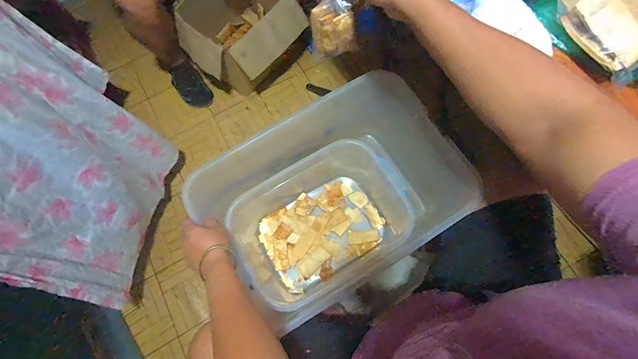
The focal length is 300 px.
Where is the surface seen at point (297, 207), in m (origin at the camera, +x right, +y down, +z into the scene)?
(-0.053, 0.070, 0.748)

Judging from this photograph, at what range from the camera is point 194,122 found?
118.4 centimetres

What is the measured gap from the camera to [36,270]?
591 mm

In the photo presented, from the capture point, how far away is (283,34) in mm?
1035

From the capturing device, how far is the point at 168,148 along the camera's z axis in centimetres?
101.4

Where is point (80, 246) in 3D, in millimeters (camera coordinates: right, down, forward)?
(-574, 163, 721)

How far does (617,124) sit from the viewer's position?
27.0 cm

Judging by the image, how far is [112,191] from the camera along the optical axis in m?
0.782

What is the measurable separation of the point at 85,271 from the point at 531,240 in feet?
3.044

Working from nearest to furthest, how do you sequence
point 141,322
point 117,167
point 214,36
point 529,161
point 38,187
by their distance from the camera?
point 529,161 < point 38,187 < point 117,167 < point 141,322 < point 214,36

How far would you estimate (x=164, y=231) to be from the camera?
1.071m

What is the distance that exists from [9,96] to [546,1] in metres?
0.871

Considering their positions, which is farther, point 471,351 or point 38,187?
point 38,187

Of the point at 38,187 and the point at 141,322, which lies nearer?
the point at 38,187

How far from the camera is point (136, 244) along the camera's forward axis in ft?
3.038

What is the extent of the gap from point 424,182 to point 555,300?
0.515 meters

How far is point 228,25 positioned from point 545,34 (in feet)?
3.867

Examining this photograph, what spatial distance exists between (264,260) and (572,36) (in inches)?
27.25

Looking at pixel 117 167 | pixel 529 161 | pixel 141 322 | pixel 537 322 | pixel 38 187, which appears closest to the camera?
pixel 537 322

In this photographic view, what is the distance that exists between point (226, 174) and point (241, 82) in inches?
27.52

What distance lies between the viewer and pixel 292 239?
73.0 centimetres

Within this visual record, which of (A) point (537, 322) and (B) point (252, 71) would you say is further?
(B) point (252, 71)

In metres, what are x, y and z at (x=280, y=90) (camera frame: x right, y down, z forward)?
(-0.159, -0.367, 1.239)
